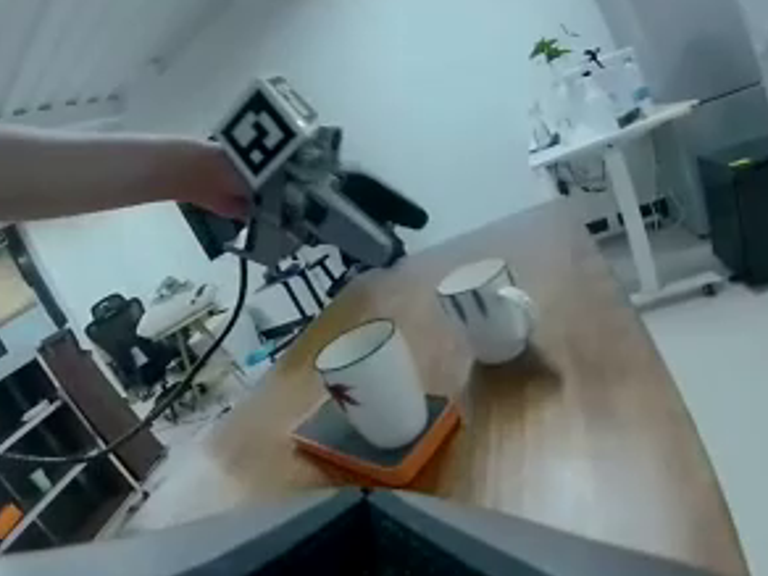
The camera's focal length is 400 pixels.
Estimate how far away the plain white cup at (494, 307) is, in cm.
37.1
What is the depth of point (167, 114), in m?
3.275
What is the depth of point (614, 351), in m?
0.318
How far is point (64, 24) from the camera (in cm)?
205.1
